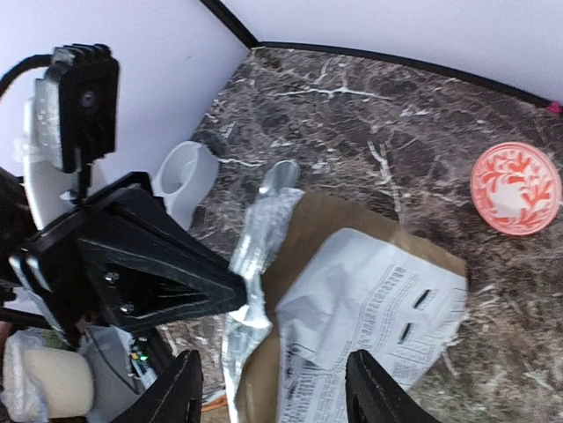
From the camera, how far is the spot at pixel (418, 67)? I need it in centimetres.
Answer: 44.4
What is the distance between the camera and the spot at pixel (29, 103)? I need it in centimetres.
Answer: 9.4
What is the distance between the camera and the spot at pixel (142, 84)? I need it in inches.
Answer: 25.2
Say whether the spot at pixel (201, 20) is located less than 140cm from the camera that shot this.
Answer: Yep.
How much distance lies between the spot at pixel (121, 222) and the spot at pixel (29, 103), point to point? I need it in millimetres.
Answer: 71
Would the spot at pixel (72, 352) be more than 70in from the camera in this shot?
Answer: Nope.
